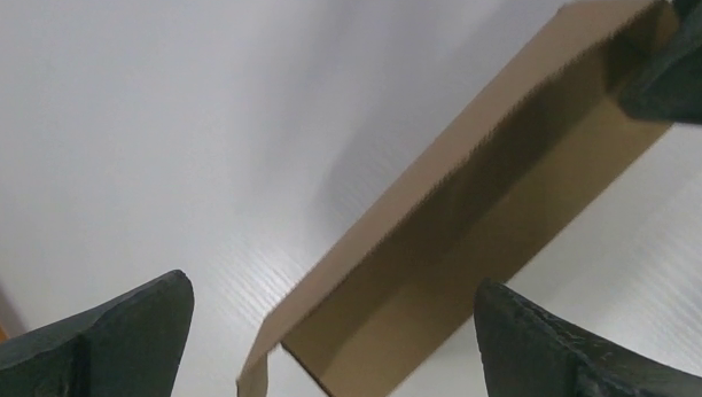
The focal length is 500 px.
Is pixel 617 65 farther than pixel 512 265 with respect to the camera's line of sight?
No

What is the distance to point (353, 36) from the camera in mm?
298

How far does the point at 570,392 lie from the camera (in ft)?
0.269

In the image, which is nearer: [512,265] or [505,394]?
[505,394]

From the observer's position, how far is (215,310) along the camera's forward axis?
326mm

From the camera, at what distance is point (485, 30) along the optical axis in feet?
0.896

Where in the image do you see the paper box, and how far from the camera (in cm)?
[465, 234], 18.0 cm

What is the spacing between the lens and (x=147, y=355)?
11.5 centimetres

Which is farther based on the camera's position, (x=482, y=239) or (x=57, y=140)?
(x=57, y=140)

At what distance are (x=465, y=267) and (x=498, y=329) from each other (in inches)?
2.41

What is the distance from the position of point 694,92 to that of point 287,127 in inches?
8.73

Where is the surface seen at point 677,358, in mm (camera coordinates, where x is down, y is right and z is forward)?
(79, 162, 239)

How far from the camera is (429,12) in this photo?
0.283m

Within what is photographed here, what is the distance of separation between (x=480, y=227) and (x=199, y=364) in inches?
9.29

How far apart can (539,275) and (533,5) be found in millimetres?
143

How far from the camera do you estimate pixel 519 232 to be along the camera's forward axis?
0.589ft

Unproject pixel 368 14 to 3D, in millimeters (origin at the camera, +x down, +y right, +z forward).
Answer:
(-107, 10, 295)

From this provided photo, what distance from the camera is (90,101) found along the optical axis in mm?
365
